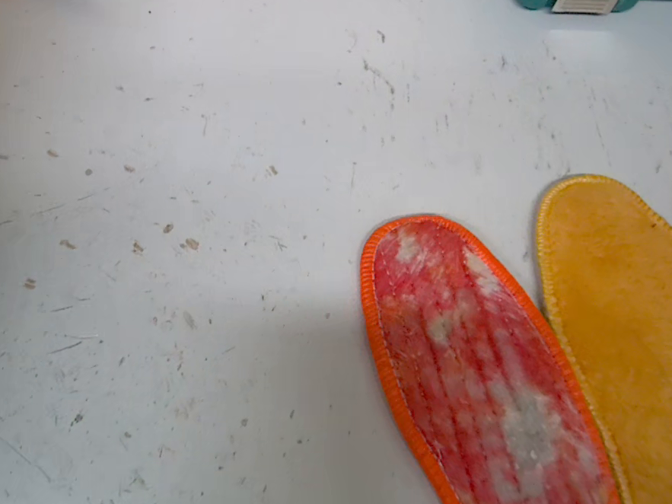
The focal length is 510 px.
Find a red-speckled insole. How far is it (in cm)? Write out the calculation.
Position in the image: (486, 400)
Opposite edges: (439, 494), (595, 430)
Size in pixels = sqrt((595 - 439)^2 + (494 - 430)^2) = 169 px
True size: about 6.6 cm
Depth = focal length * true size / size in pixels = 510 * 6.6 / 169 = 19.9 cm
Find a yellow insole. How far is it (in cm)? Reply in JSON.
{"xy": [643, 324], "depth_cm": 22.1}
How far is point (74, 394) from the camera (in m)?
0.220
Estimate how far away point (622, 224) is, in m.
0.241
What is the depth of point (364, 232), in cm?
25.1
